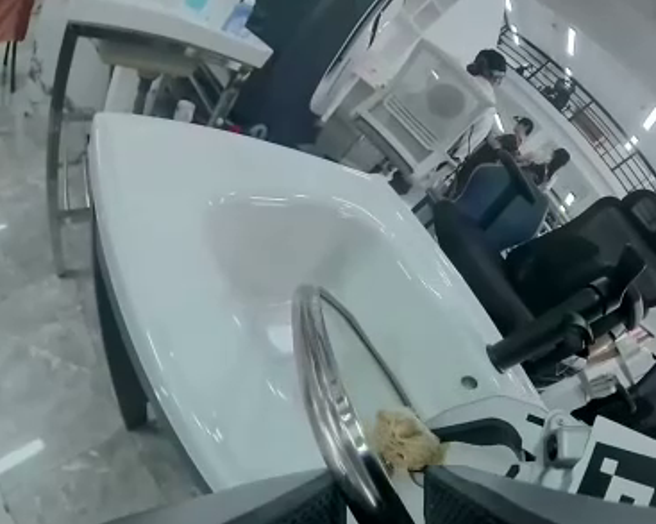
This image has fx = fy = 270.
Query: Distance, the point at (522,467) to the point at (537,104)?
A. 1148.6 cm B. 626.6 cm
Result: B.
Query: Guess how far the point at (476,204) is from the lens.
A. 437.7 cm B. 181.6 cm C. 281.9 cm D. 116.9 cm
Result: D.
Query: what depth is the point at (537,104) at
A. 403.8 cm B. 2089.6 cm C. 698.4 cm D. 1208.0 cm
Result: A.
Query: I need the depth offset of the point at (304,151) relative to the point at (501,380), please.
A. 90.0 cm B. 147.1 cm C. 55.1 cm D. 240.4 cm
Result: B.
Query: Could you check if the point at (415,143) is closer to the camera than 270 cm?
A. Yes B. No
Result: A.
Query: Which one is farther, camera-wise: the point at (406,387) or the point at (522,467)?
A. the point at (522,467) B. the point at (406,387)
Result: B.
